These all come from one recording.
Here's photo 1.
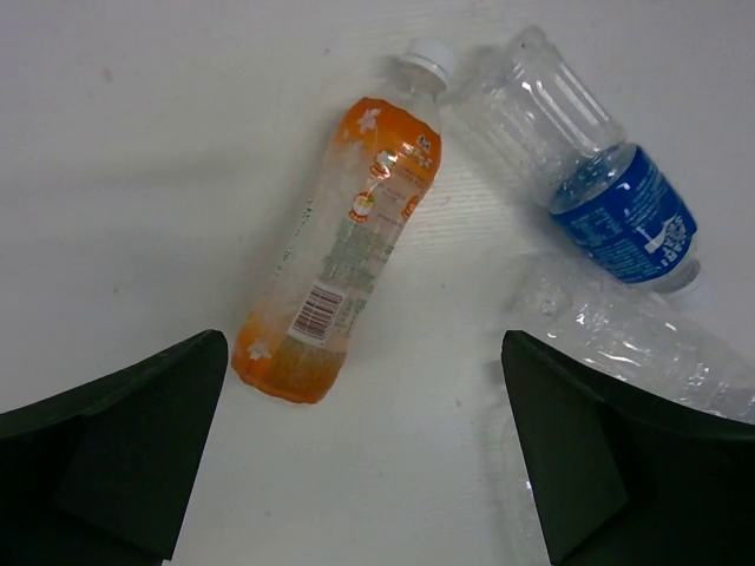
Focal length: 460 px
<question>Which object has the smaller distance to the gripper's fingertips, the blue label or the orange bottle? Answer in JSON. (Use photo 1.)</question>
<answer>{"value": "orange bottle"}</answer>
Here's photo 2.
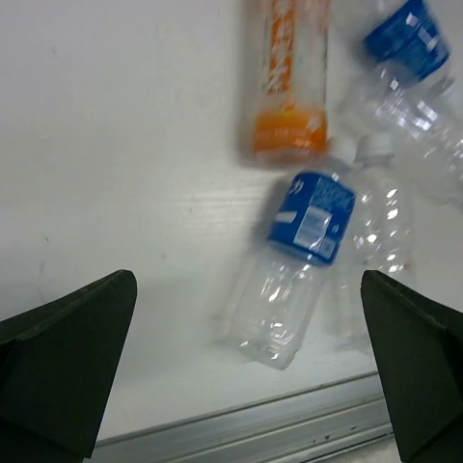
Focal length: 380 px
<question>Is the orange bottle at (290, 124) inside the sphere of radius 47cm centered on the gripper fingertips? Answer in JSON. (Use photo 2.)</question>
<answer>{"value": true}</answer>
